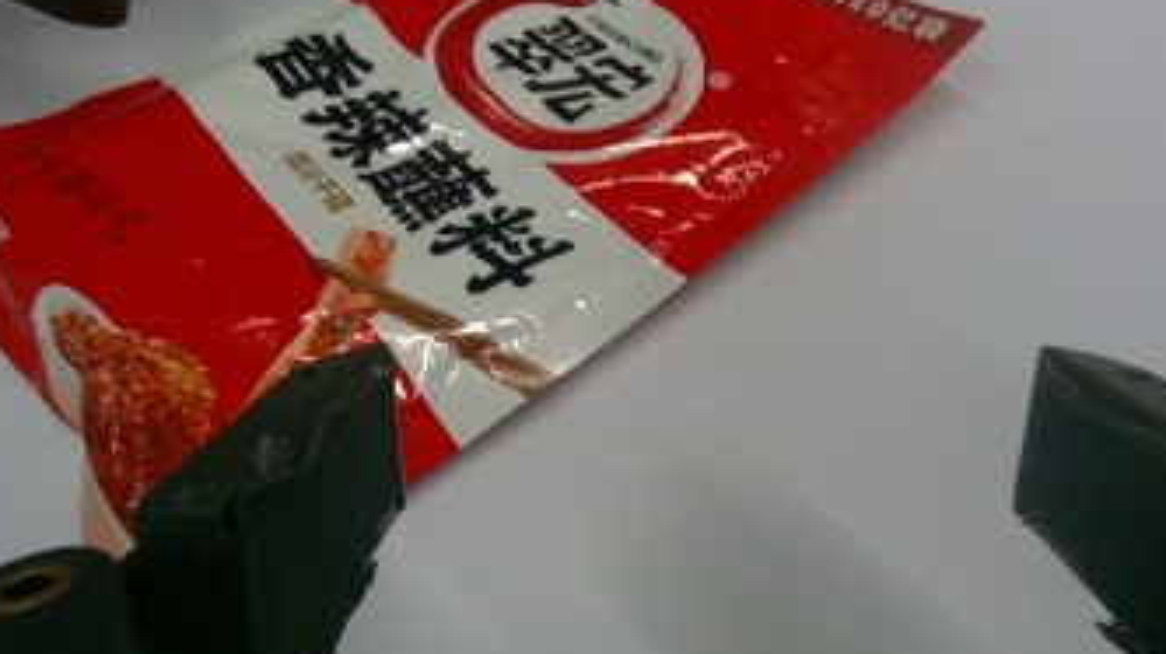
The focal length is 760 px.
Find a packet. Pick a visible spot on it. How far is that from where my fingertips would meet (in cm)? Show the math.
Where the fingertips would meet: at (702, 400), depth ≈ 11.2 cm
Packet: at (446, 176), depth ≈ 18.0 cm
Forward = object depth − fingertip depth = 18.0 − 11.2 = 6.8 cm
Right of the fingertips ≈ -5.5 cm
Down from the fingertips ≈ -4.8 cm
Distance = √(forward² + right² + down²) = √(6.8² + (-5.5)² + (-4.8)²) = 10.0 cm
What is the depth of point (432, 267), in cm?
15.9
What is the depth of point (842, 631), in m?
0.129
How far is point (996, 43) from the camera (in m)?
0.208
